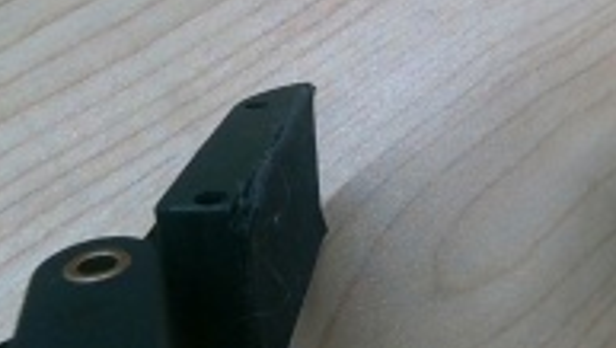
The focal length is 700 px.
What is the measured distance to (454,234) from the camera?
0.342 ft

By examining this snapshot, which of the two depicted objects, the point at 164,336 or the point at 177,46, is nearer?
the point at 164,336

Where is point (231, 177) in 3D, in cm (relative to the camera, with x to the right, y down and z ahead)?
(-0.8, 0.0, 7.7)

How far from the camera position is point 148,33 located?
5.09 inches

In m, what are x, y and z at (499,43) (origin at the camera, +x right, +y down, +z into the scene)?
(0.033, -0.023, 0.117)

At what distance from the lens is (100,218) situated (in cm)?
11.5

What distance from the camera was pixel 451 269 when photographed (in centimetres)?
10.2

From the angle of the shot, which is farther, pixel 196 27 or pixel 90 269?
pixel 196 27

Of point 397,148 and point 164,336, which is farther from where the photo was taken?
point 397,148

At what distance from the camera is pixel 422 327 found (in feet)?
0.33

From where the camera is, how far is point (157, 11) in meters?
0.13

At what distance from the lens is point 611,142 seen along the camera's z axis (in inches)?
4.18

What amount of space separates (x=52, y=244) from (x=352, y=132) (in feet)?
0.16

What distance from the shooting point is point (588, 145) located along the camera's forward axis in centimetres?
10.6

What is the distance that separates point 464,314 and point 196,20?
7.0 centimetres

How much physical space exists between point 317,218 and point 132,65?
4.6cm

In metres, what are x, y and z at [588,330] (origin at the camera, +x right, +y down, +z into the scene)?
(0.040, 0.023, 0.094)

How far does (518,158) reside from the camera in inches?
4.24

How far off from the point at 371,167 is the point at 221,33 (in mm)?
38
